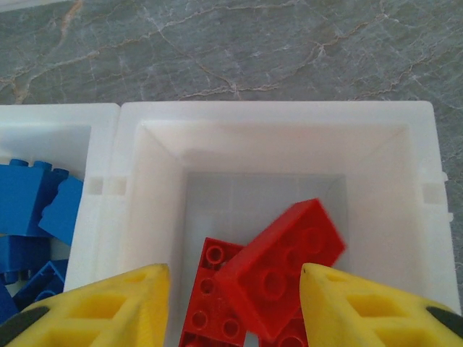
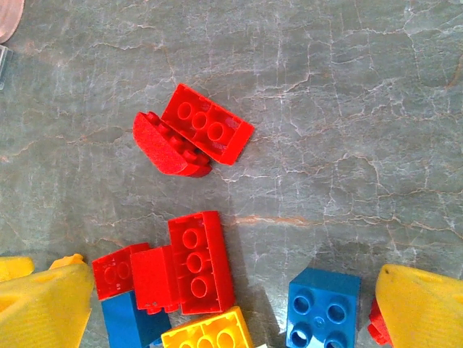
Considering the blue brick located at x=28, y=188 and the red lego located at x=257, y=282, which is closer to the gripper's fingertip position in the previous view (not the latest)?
the red lego

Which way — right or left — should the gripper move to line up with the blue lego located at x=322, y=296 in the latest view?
right

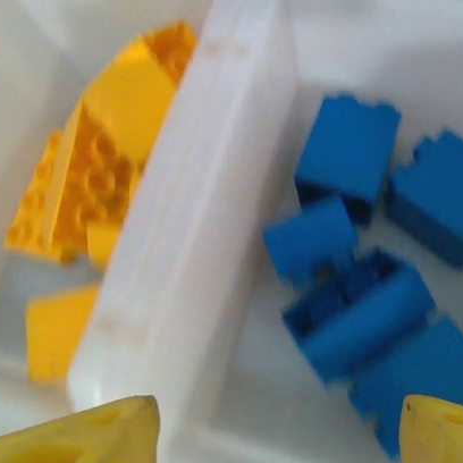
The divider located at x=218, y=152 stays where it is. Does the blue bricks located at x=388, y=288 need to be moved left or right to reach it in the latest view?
left

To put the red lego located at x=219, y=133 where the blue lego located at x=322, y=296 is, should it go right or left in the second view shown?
right

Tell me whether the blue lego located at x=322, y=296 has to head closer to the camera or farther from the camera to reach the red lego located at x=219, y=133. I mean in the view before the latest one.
farther

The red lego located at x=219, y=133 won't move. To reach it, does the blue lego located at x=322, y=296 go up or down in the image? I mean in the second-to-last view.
up

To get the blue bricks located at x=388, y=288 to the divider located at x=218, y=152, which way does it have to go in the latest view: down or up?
up

